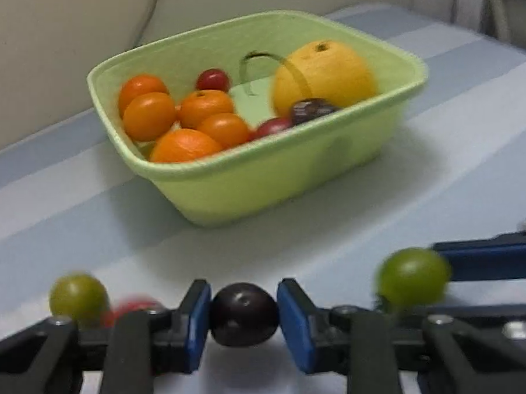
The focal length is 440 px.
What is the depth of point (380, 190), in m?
0.227
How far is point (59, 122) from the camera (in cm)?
34.1
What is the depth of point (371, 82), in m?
0.231
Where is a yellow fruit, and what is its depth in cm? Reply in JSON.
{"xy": [335, 74], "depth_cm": 22.1}
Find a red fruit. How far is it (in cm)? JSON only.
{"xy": [212, 79], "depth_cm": 30.1}
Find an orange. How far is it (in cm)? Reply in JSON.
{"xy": [183, 145], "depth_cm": 20.1}
